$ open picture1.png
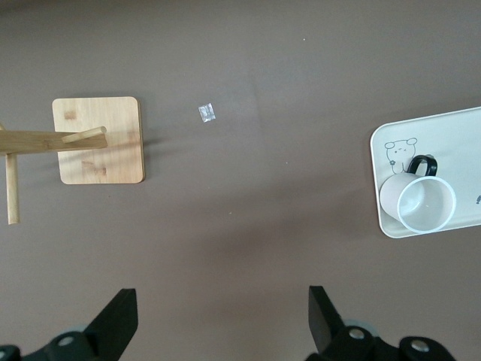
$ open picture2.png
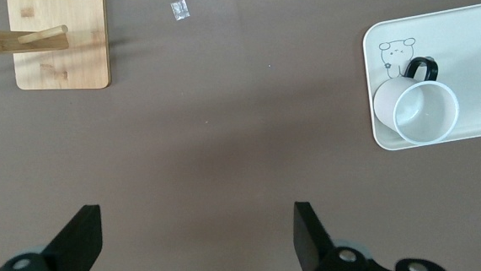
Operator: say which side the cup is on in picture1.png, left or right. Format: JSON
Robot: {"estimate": "right"}
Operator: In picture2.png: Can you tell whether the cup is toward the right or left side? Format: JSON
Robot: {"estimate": "right"}
